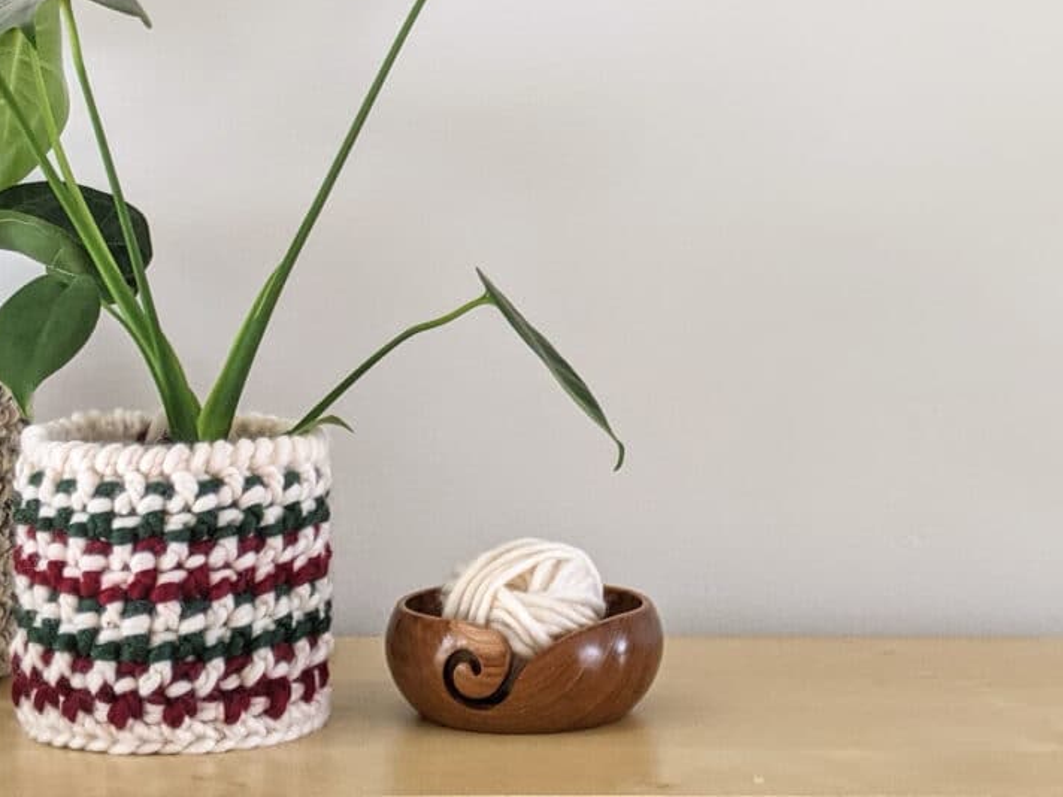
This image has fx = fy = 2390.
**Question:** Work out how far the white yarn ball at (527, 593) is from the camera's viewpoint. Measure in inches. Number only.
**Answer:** 51.9

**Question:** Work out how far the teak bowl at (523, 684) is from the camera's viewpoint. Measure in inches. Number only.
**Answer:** 50.9

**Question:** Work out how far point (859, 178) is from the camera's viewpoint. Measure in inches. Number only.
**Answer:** 61.3

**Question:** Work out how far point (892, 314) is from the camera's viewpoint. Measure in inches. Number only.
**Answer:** 61.4

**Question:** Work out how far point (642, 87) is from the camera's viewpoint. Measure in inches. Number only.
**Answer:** 61.3

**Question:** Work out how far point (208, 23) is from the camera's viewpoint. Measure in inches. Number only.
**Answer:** 61.4

